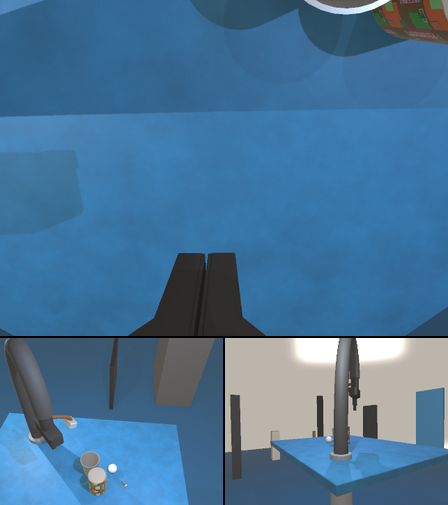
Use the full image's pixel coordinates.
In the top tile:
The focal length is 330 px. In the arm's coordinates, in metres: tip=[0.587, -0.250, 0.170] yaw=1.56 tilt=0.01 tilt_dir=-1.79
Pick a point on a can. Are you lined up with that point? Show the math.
Can: at (447, 3)
Spot straight below the gripper: (229, 107)
Offset right in the picture ≈ 0.115 m
Offset up in the picture ≈ 0.081 m
Picture right, in the arm's axes = (cos(yaw), sin(yaw)) = (cos(1.56), sin(1.56)) = (0.011, 1.000)
Picture up, in the arm's axes = (-sin(yaw), cos(yaw)) = (-1.000, 0.011)
Move = offset right × picture right + offset up × picture up = 0.115 × (0.011, 1.000) + 0.081 × (-1.000, 0.011) = (-0.080, 0.116) m
Target = tip + move = (0.587, -0.250) + (-0.080, 0.116) = (0.507, -0.134) m
Length of the move = √((-0.080)² + 0.116²) = 0.141 m
Lined up (within 0.02 m)? 0.141 ≥ 0.02, so no
